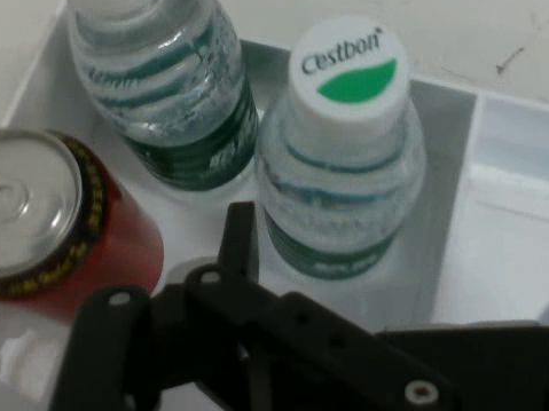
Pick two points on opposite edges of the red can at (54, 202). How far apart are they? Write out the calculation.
Actual size ≈ 5.9 cm
Opposite edges: (24, 303), (74, 139)
Size in pixels = √((74 - 24)² + (303 - 139)²) = 171 px
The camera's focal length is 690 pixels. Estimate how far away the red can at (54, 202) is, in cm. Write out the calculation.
Depth = focal length · actual size / size in pixels = 690 · 5.9 / 171 = 23.8 cm
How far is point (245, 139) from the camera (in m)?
0.30
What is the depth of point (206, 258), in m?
0.33
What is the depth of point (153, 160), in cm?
28.4
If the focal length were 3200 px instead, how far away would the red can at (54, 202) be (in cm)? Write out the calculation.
Depth = focal length · actual size / size in pixels = 3200 · 5.9 / 171 = 110.4 cm
